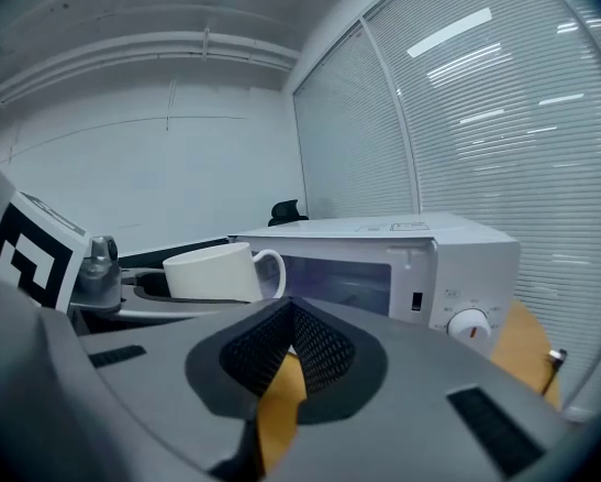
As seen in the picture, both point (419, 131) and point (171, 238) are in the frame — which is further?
point (171, 238)

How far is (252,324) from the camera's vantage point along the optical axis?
7.8cm

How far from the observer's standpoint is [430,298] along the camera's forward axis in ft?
0.481

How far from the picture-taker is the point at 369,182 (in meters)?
1.037

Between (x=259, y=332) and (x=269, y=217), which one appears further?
(x=269, y=217)

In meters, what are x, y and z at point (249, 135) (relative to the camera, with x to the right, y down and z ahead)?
(-0.578, -1.200, 1.629)

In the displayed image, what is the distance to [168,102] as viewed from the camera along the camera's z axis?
3.706 feet

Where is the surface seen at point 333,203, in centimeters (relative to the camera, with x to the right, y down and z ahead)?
(28.8, -32.5, 139.9)

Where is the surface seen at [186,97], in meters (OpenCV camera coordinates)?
(-1.282, -1.581, 1.210)

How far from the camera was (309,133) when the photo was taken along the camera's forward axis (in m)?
1.449

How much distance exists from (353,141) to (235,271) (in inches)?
49.91

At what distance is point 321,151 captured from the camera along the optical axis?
137.2 cm

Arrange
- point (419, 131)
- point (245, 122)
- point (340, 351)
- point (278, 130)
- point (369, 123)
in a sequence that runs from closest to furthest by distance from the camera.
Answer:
point (340, 351)
point (419, 131)
point (369, 123)
point (245, 122)
point (278, 130)

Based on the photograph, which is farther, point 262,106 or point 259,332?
point 262,106

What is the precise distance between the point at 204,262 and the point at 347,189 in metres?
1.268

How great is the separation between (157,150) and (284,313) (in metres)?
2.029

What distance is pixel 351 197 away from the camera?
121.6 cm

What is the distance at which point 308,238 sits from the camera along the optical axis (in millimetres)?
231

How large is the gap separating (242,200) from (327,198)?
90.8 centimetres

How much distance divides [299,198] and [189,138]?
138.0 centimetres

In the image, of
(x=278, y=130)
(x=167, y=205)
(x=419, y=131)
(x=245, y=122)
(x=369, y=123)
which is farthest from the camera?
(x=278, y=130)

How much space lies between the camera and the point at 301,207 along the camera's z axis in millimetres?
1792

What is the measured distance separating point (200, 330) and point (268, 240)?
0.216 meters
